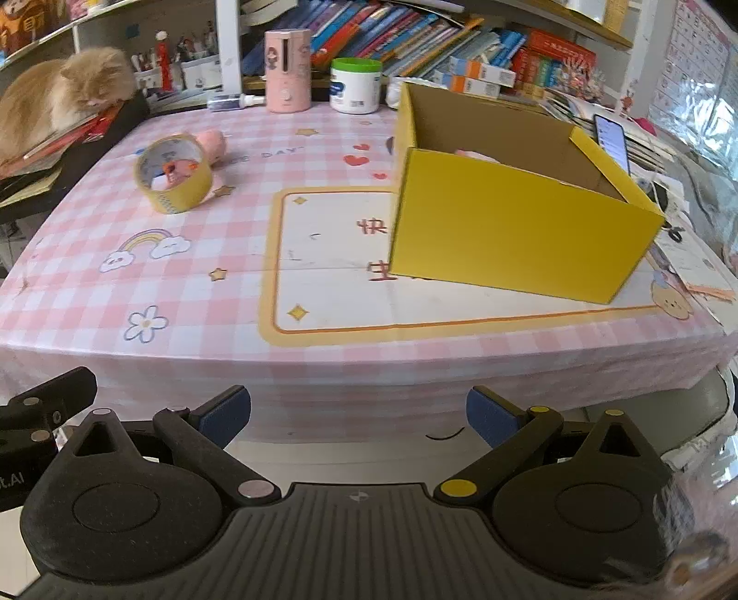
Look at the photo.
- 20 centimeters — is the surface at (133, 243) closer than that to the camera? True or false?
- False
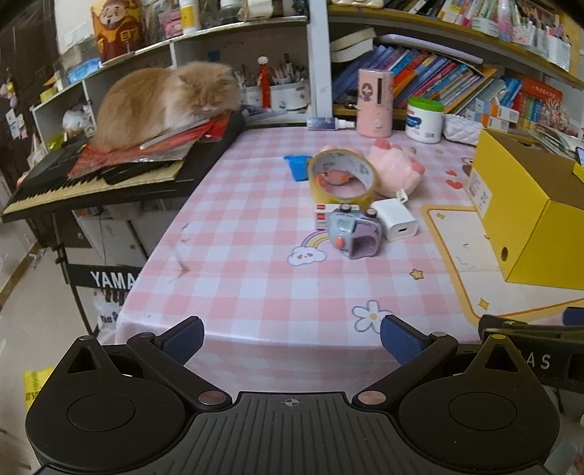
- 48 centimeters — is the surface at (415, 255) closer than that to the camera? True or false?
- True
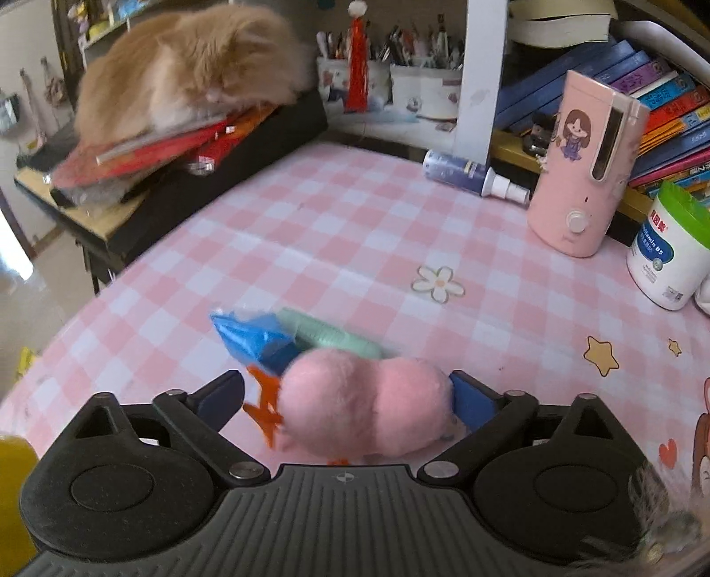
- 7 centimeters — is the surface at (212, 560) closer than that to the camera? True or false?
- True
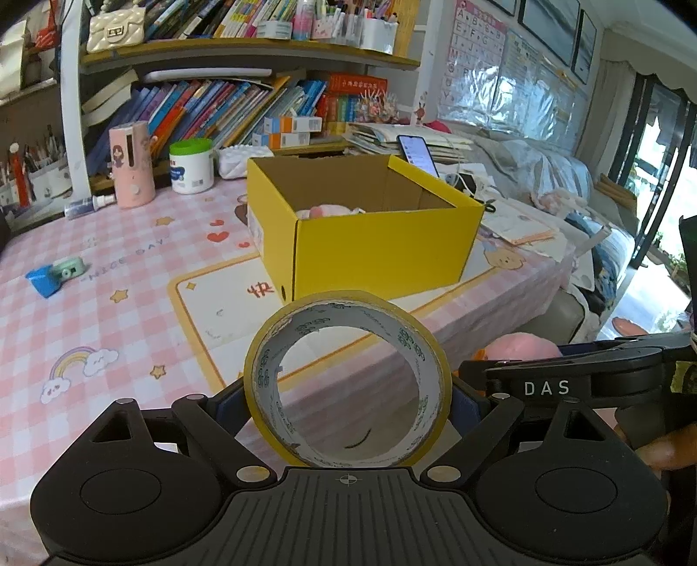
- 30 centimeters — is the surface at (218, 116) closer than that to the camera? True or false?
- False
